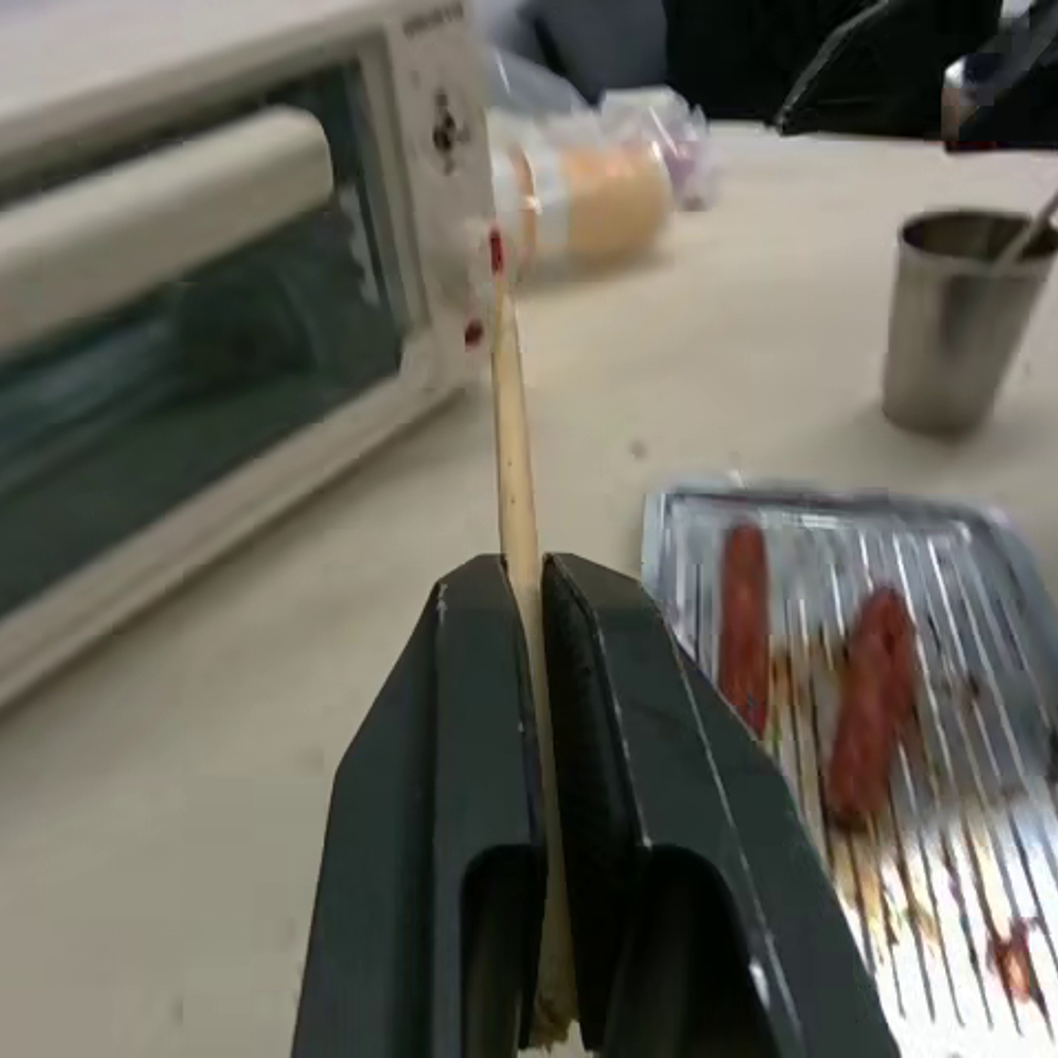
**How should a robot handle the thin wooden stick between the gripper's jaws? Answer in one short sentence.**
Hold it firmly but gently so that it doesn't slip or snap.

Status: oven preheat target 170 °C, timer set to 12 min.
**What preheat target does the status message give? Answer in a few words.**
170 °C

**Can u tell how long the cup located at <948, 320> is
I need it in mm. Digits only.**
97

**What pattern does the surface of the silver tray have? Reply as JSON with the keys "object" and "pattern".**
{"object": "silver tray", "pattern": "parallel ridges"}

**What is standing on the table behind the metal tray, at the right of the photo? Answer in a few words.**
A metal cup

